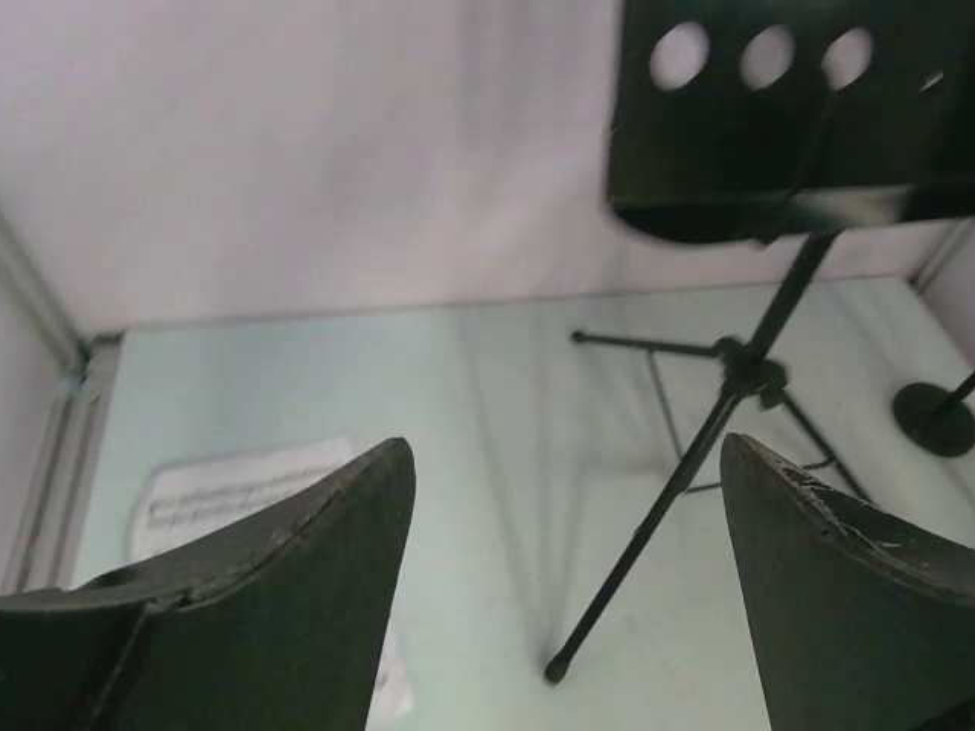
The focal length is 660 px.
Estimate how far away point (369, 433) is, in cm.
72.4
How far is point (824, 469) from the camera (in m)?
0.787
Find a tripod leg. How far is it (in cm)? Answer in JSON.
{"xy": [728, 399], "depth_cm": 55.4}
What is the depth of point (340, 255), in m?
0.755
